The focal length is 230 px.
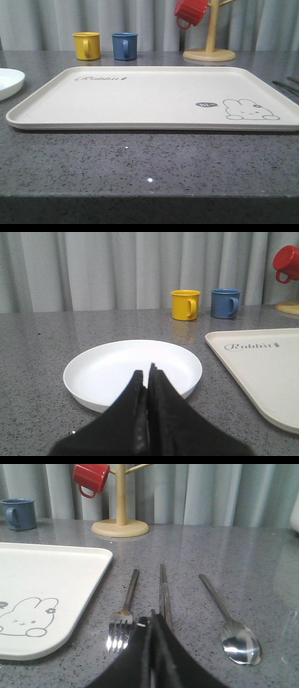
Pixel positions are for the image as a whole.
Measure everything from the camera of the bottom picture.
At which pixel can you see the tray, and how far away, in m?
(46, 576), 0.351 m

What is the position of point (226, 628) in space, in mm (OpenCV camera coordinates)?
(83, 61, 247)

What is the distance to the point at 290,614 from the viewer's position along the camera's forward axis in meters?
0.28

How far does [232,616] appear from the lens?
27.5 cm

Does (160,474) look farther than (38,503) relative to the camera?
No

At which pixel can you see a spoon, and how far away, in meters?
(231, 625), 0.243 meters

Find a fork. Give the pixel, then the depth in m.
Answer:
[125,616], 0.254 m

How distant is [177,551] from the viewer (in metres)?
0.47

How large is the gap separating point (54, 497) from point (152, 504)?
290mm

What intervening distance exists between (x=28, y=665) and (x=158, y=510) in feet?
1.85

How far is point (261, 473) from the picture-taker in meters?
0.62

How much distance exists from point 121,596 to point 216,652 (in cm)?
13.9

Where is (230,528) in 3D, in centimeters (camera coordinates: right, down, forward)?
(24.0, -12.4, 67.4)

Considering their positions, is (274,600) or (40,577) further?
(40,577)

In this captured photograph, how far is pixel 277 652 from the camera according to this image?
22.4 cm

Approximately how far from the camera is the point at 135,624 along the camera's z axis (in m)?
0.25

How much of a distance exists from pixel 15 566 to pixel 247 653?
361mm

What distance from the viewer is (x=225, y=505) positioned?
0.67m

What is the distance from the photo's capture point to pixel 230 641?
22.8 centimetres

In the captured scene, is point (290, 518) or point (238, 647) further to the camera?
point (290, 518)
